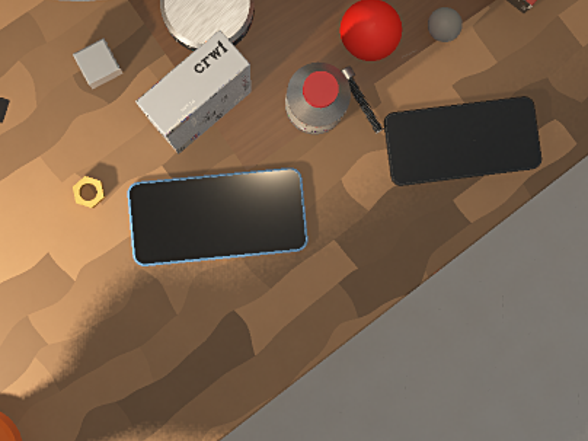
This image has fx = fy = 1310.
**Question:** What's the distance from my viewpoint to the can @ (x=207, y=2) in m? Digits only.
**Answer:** 1.18

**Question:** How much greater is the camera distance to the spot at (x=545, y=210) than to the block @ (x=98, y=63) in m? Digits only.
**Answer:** 0.81

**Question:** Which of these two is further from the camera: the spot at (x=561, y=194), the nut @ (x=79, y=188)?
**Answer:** spot at (x=561, y=194)

